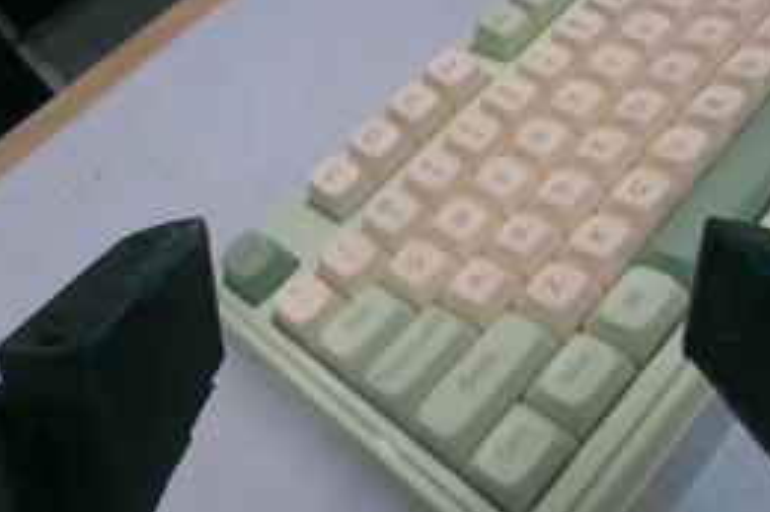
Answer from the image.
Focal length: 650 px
Input: If this shot were printed on clear film and looked at from the front, would the green key at (750, 176) appear on the right or left of the Ctrl key at (513, 466)?
Output: right
Input: From the camera's view, which side of the green key at (750, 176) faces away from the Ctrl key at (513, 466), left or right, so a sideways reach there won't hit the Ctrl key at (513, 466)?
Output: right
Input: Does a rightward nudge carry the keyboard at (688, 84) away from the centre or toward the centre of the image?
Output: away from the centre
